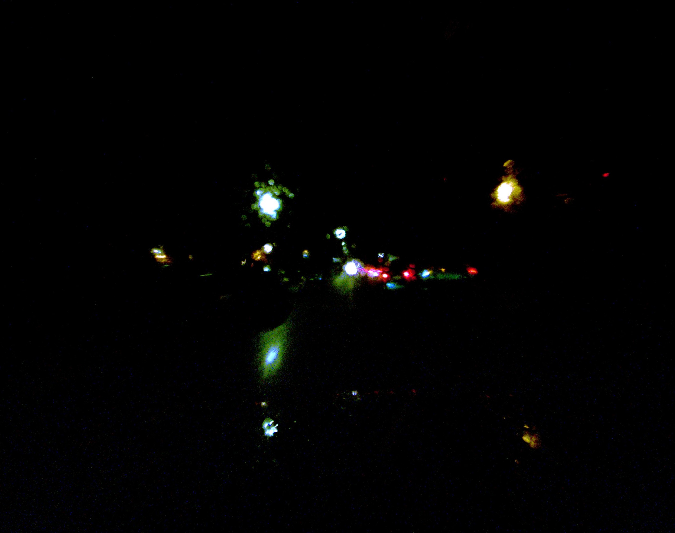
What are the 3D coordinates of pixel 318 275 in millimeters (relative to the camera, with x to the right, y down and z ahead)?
(-2112, 687, 24388)

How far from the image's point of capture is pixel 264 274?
932cm

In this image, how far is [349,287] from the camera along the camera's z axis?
61.0 feet

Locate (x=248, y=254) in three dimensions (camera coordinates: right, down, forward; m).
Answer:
(-21.82, -3.45, 57.42)

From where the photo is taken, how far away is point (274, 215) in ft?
194

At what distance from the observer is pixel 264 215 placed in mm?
58478

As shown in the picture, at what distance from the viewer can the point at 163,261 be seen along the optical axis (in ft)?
193

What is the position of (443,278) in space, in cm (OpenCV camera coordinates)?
(982, 85, 2223)

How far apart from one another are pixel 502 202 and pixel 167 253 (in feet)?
227

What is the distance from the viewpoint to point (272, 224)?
186ft

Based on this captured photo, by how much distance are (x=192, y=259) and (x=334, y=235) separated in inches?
1414

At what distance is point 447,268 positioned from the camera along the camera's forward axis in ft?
76.7

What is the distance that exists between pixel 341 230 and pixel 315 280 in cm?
3377

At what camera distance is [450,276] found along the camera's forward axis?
22050 mm

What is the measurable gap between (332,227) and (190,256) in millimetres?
36206

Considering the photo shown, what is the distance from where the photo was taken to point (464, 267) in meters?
21.9
